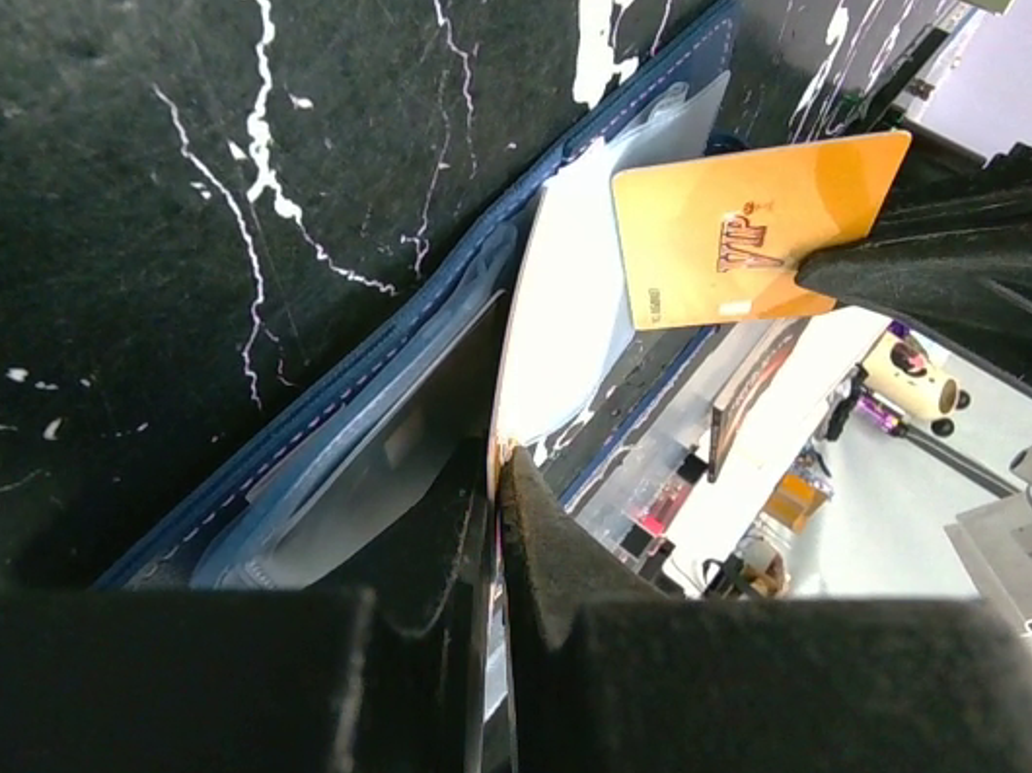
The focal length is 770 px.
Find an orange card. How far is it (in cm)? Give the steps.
Position in the image: (719, 228)
Edges: (623, 255), (872, 220)
Apparent size = √((872 - 623)² + (255 - 220)²) = 251 px
Physical size ≈ 5.3 cm
Distance = focal length × physical size / apparent size = 770 × 5.3 / 251 = 16.3 cm
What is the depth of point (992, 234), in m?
0.157
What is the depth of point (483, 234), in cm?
12.1
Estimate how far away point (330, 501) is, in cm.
11.6
